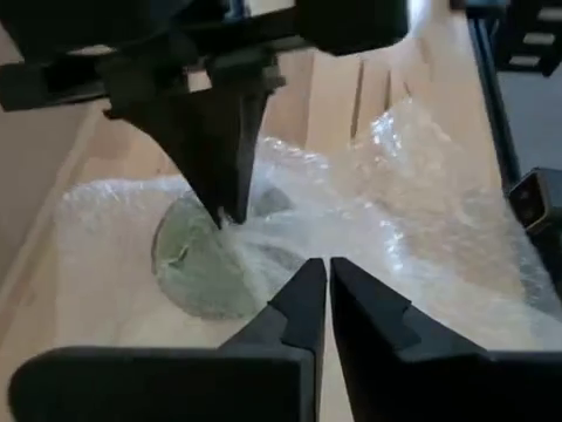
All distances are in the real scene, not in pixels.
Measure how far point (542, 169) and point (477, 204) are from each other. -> 58 millimetres.
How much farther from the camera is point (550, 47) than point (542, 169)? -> 344 millimetres.
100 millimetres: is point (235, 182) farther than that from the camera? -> Yes.
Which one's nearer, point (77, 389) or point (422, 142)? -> Point (77, 389).
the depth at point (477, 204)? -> 337 millimetres.
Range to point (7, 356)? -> 289 millimetres.
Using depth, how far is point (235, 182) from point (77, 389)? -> 153 millimetres.
